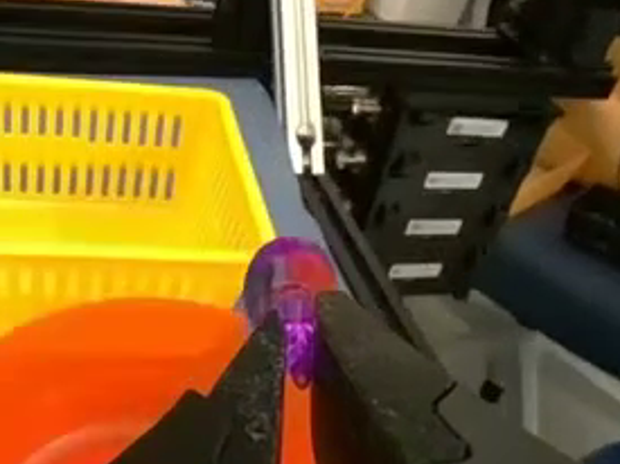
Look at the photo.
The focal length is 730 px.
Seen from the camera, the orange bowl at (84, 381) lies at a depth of 21 cm.
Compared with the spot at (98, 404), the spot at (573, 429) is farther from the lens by 110 cm.
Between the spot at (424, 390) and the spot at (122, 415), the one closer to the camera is the spot at (424, 390).
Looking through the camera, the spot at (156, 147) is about 31 cm away.
